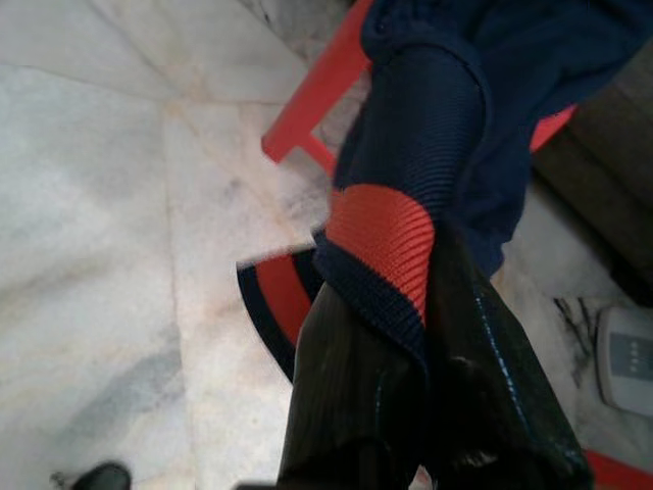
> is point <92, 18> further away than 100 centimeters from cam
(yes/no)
No
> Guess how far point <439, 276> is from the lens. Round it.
Around 6 centimeters
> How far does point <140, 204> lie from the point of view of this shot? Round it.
Around 70 centimeters
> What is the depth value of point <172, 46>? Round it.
Around 80 centimeters
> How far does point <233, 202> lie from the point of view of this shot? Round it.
Around 76 centimeters
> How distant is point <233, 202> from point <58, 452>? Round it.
Around 46 centimeters
